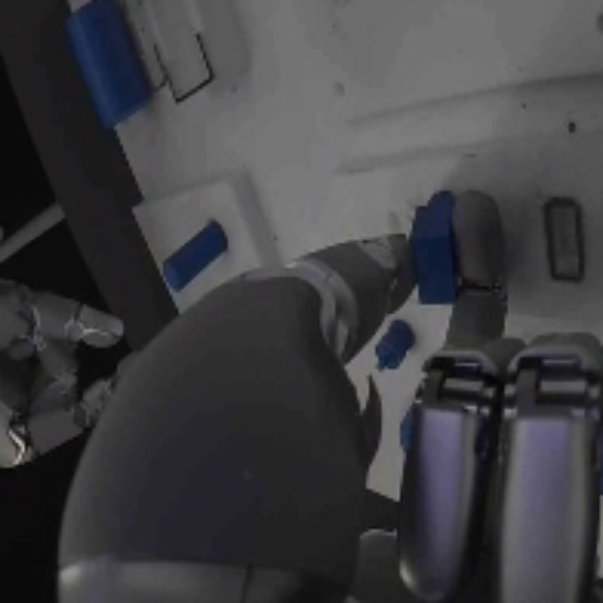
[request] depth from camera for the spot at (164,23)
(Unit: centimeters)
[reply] The camera is 17.5 cm from the spot at (164,23).
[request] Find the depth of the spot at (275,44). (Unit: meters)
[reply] I'd say 0.159 m.
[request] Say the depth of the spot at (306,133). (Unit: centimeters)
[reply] Approximately 17.1 cm.
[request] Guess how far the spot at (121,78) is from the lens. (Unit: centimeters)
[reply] Depth: 22.0 cm.
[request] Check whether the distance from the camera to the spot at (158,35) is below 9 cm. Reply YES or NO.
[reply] NO
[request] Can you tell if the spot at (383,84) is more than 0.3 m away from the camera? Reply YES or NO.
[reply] NO
